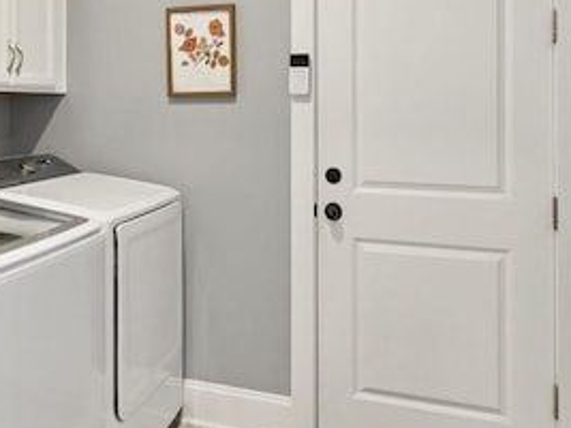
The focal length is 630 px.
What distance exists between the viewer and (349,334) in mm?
2546

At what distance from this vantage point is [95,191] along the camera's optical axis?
88.9 inches

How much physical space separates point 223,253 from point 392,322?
68 cm

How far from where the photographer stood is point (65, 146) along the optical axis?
105 inches

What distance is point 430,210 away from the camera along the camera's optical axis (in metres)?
2.40

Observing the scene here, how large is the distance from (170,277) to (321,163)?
2.37 feet

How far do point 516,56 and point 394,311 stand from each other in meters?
1.01

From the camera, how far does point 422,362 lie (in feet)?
8.23

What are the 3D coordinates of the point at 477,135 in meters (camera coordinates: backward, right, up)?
(-2.32, 0.66, 0.29)

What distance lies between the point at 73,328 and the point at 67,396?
17 cm

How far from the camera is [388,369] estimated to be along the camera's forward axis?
8.32ft

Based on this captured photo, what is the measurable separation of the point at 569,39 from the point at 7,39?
6.43 ft

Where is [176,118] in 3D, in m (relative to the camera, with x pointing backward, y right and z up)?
(-2.55, -0.46, 0.40)

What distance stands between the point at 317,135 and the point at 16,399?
1415 mm

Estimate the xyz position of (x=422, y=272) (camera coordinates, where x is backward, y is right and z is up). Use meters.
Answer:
(-2.45, 0.48, -0.19)

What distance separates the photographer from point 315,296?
2536mm

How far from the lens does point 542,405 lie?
2.43 metres

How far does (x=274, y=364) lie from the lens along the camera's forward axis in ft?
8.61
